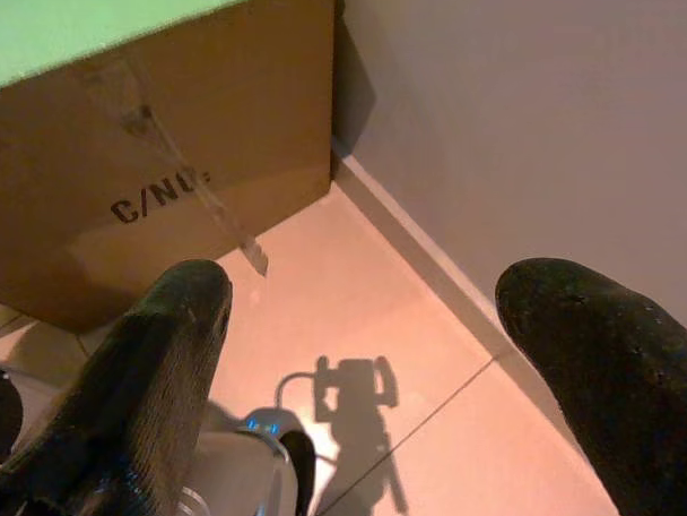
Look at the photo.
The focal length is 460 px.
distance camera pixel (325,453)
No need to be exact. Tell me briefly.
Close to 68 cm.
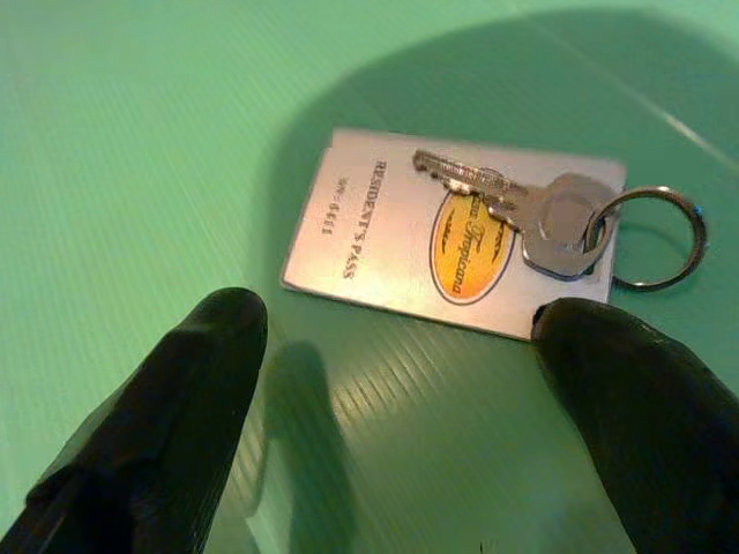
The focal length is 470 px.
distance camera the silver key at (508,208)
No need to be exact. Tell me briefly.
Close to 11 cm.
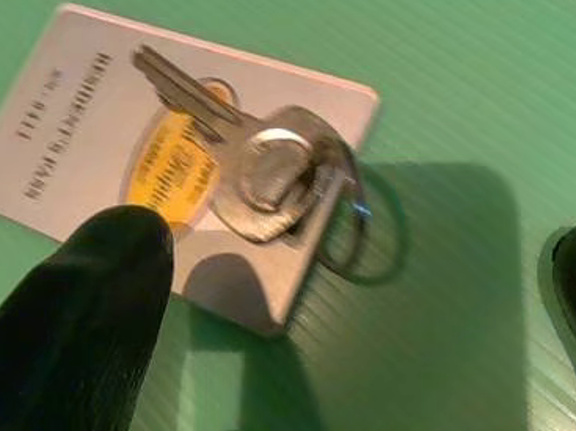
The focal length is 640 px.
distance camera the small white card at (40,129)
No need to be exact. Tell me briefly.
Close to 15 cm.
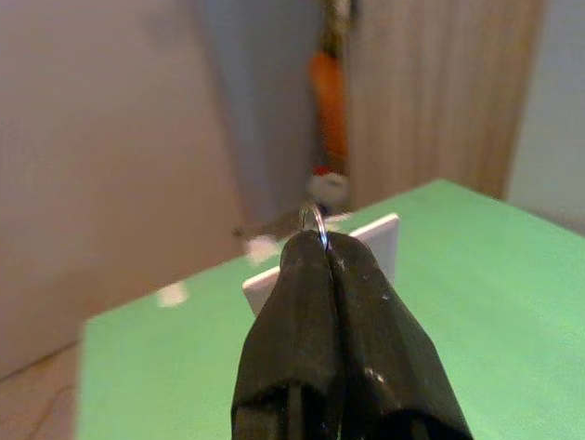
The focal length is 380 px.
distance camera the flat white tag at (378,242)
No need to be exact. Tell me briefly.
Close to 13 cm.
